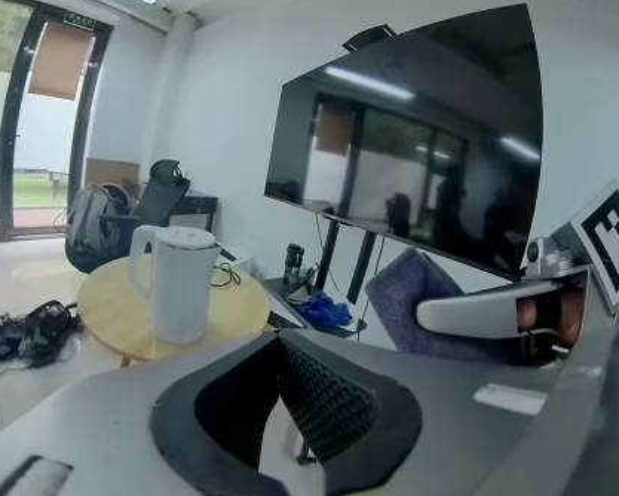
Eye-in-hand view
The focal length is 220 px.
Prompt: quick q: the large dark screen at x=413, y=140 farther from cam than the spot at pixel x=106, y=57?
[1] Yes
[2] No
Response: 2

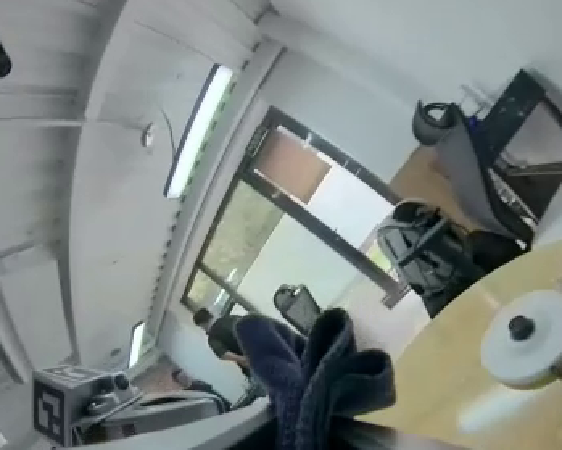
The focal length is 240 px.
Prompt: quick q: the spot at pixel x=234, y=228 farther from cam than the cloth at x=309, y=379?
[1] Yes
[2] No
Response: 1

